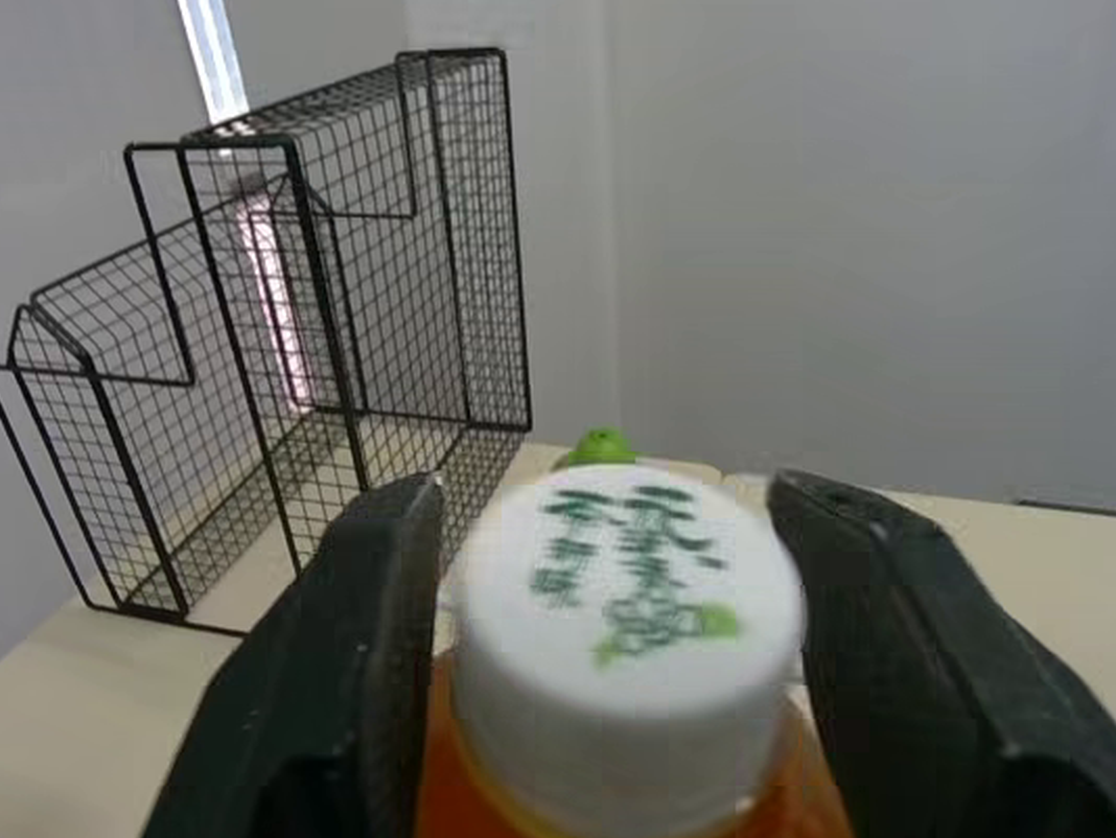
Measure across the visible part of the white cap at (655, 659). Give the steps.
Physical span ~ 2.9 cm
Opposite edges: (456, 650), (790, 666)
Span in pixels = sqrt((790 - 456)**2 + (666 - 650)**2) = 334 px
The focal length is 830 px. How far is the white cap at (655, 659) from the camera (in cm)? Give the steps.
Depth = focal length * physical span / span in pixels = 830 * 2.9 / 334 = 7.2 cm
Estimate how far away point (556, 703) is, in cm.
6.7
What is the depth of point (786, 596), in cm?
7.4
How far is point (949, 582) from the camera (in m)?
0.068
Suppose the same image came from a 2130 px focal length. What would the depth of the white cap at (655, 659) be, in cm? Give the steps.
Depth = focal length * physical span / span in pixels = 2130 * 2.9 / 334 = 18.5 cm
